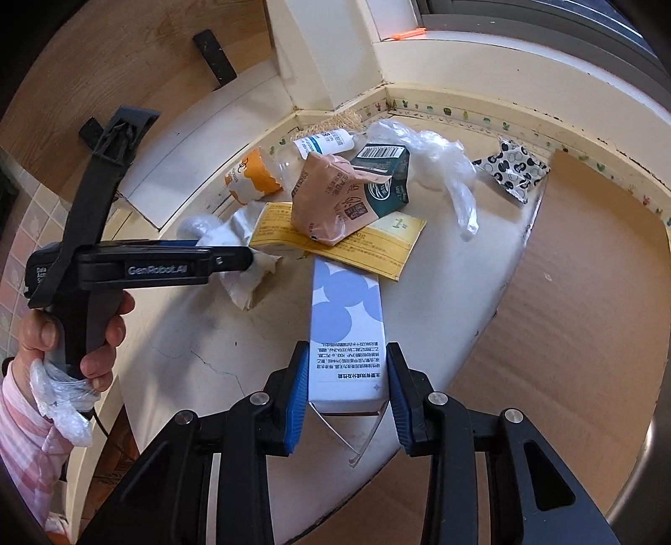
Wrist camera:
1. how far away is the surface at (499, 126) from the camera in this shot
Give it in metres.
0.225
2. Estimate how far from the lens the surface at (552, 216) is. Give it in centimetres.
15.5
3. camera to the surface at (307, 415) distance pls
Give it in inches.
6.1
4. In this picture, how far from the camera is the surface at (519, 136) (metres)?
0.214
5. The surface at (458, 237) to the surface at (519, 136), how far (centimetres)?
18.2
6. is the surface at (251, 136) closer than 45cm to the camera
Yes
